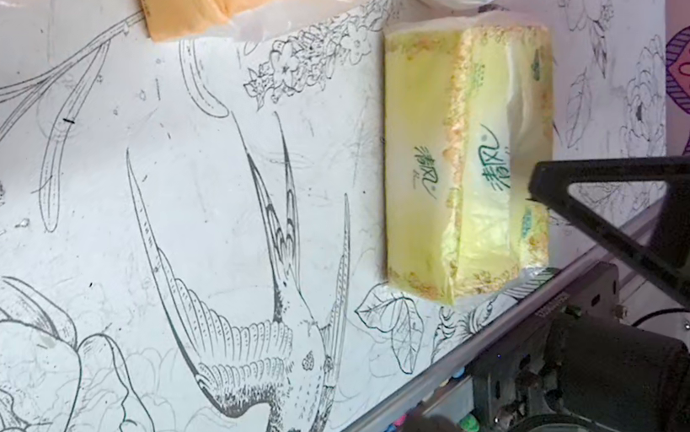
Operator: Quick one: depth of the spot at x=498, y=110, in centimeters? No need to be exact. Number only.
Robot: 31
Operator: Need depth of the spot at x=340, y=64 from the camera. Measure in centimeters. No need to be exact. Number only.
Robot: 28
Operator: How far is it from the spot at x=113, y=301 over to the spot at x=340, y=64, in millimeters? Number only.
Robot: 153
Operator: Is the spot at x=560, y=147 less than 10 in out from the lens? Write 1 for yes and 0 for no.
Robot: 0
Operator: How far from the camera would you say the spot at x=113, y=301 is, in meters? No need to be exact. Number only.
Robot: 0.20
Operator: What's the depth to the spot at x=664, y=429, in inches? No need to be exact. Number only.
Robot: 17
